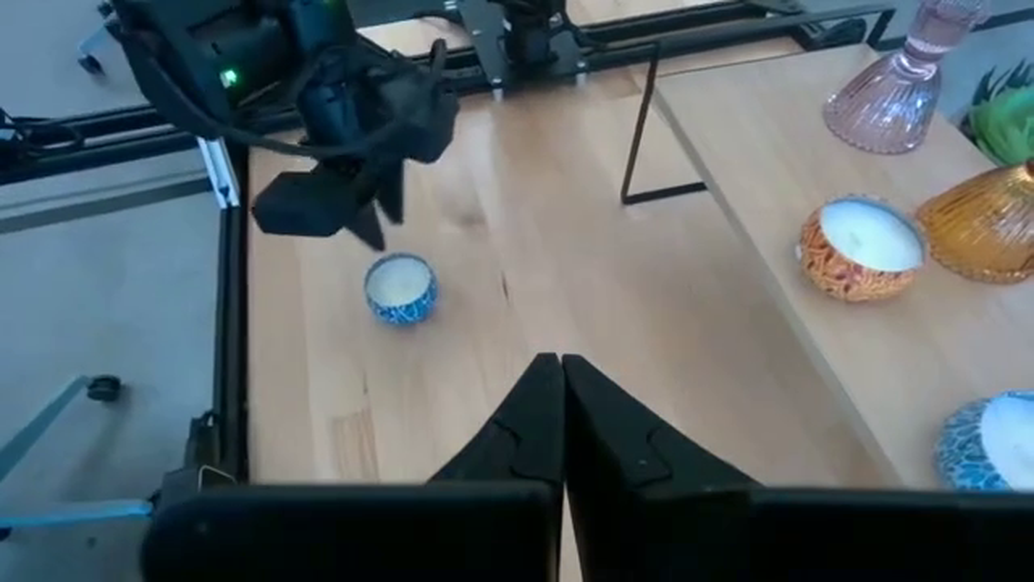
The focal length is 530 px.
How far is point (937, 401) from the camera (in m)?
0.271
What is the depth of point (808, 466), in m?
0.395
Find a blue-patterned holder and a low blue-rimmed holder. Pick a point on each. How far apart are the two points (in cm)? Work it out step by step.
Blue-patterned holder: pixel (407, 314), depth ≈ 44.7 cm
Low blue-rimmed holder: pixel (399, 283), depth ≈ 45.4 cm
Gap across the image ≈ 2.7 cm
Depth gap = 45.4 - 44.7 = 0.7 cm
Total distance = sqrt(gap across the image^2 + depth gap^2) = sqrt(2.7^2 + 0.7^2) = 2.8 cm
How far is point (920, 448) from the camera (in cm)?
25.7
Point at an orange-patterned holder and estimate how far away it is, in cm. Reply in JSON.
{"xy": [863, 244], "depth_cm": 28.8}
